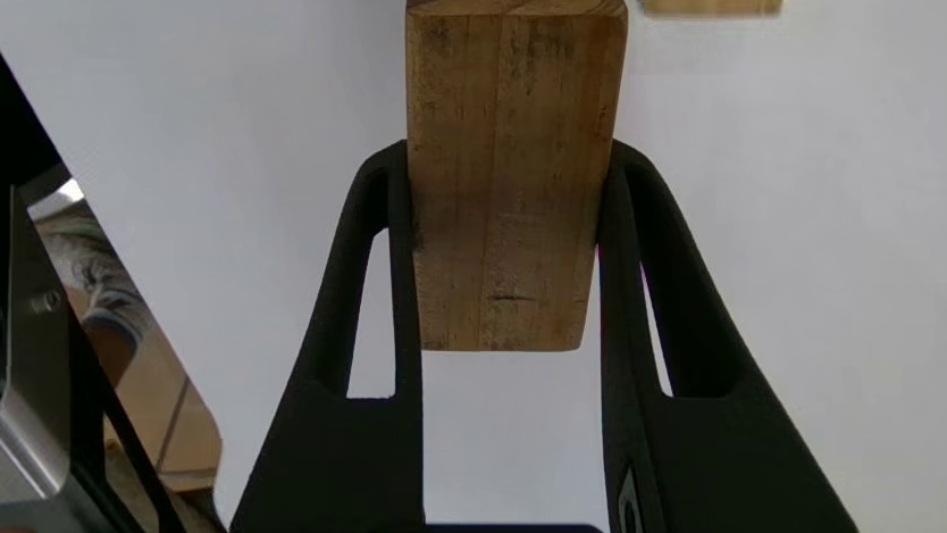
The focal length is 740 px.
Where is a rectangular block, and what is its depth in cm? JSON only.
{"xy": [504, 172], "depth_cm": 11.9}
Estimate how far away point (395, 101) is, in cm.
24.3
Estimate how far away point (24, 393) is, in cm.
30.4
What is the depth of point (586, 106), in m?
0.113
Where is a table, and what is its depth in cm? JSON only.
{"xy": [890, 239], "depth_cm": 25.4}
